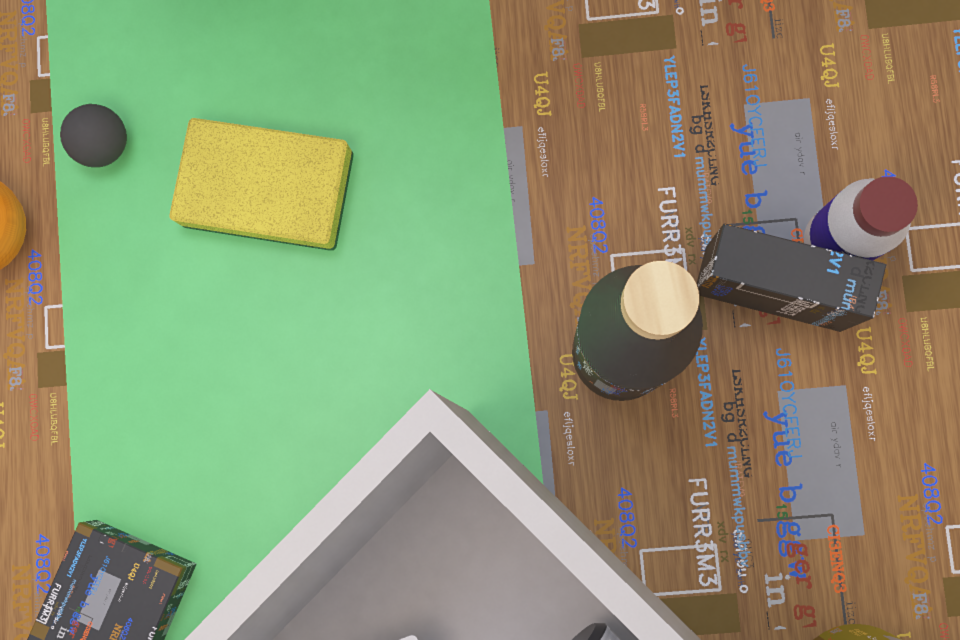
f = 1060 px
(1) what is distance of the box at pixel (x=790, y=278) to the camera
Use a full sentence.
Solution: Along the camera's viewing axis, the box at pixel (x=790, y=278) is 58.5 cm out.
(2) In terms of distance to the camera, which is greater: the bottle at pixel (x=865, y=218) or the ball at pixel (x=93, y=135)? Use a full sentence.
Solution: For the bottle at pixel (x=865, y=218) versus the ball at pixel (x=93, y=135), the deeper object is the ball.
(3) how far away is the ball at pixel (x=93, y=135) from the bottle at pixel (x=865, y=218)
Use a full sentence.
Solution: The vector from the bottle at pixel (x=865, y=218) to the ball at pixel (x=93, y=135) has a length of 45.5 cm.
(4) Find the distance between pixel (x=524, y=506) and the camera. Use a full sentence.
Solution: The distance between the camera and pixel (x=524, y=506) comes out to 42.9 cm.
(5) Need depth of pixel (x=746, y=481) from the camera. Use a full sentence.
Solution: The distance between the camera and pixel (x=746, y=481) comes out to 64.0 cm.
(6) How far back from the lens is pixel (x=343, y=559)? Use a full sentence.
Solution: Relative to the camera, pixel (x=343, y=559) sits at a depth of 59.9 cm.
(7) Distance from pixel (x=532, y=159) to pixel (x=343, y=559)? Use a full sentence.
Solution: The segment joining pixel (x=343, y=559) and pixel (x=532, y=159) has a length of 27.2 cm.
